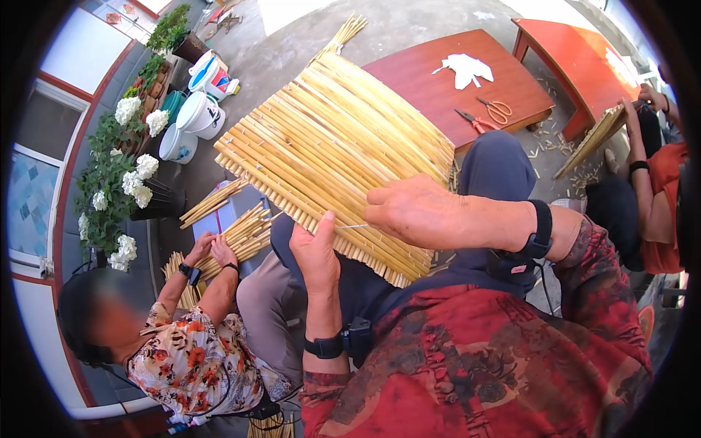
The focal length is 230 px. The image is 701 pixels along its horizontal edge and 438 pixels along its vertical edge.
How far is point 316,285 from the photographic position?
28.4cm

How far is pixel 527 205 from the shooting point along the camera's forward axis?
0.610ft

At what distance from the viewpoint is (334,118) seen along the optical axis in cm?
37.0

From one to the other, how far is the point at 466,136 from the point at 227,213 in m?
0.89

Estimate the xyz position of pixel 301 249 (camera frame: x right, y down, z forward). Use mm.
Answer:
(-65, 43, 288)

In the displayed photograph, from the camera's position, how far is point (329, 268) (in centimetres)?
28.5

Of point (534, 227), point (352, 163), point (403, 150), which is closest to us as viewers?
point (534, 227)

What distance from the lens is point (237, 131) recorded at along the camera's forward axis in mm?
266

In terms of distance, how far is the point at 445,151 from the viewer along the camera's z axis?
20.40 inches

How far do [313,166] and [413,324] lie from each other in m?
0.27

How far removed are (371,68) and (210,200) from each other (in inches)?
32.35

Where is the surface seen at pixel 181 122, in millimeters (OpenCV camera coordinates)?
(-1023, -572, 977)

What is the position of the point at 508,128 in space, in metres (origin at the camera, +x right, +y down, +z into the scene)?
(0.475, -0.267, 0.519)

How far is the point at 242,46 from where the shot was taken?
4.280 ft

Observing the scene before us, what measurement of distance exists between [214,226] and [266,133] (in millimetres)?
703

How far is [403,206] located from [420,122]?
377 millimetres

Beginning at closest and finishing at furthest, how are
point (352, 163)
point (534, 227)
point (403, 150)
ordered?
point (534, 227) < point (352, 163) < point (403, 150)

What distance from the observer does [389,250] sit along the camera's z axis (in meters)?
0.37

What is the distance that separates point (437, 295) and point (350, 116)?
13.77 inches

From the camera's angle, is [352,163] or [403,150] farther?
[403,150]

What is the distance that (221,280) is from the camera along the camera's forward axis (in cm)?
51.4

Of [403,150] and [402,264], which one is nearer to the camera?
[402,264]
